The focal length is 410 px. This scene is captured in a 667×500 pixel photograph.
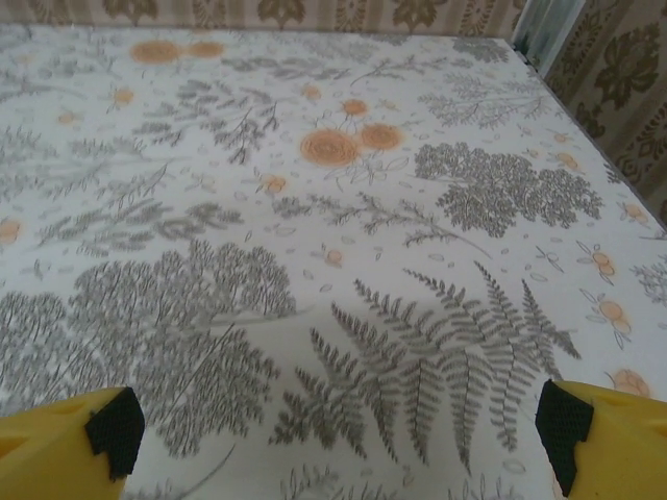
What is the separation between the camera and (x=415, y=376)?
0.190 meters

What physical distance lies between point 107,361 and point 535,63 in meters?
0.500

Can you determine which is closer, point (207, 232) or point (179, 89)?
point (207, 232)

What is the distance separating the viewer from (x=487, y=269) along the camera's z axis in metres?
0.233

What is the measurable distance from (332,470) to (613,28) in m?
0.451

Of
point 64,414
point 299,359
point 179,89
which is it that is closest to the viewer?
point 64,414

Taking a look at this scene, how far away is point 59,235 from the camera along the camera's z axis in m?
0.216

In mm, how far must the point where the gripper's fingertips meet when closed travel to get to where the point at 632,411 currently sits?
57

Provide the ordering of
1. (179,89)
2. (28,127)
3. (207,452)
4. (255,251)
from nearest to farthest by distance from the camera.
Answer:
(207,452) → (255,251) → (28,127) → (179,89)

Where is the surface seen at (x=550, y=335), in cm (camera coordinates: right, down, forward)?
(11.2, 4.5, 21.1)

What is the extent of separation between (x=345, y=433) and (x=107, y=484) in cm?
10.7

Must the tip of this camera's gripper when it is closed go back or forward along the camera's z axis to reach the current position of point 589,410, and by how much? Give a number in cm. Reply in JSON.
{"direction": "back", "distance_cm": 1.7}

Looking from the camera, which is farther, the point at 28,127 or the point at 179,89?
the point at 179,89

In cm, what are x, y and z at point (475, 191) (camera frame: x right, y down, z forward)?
(9.4, -3.9, 27.3)

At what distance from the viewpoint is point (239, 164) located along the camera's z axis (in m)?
0.264

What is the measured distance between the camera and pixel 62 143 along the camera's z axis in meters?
0.258

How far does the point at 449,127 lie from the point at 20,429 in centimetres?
31.0

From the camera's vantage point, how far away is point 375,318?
0.677 ft

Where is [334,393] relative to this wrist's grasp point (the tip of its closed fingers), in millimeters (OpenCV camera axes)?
(-2, 28, 88)

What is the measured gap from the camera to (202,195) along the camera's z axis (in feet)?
0.801

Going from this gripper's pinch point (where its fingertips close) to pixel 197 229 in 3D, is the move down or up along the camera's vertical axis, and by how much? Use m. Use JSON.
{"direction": "up", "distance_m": 0.047}

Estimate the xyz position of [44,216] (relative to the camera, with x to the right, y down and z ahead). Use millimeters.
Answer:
(-161, -19, 222)

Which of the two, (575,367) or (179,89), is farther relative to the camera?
(179,89)

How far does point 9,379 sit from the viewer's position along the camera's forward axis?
0.169 meters

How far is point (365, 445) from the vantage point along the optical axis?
0.169 meters

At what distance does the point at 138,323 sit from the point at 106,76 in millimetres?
221

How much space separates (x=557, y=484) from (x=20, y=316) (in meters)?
0.248
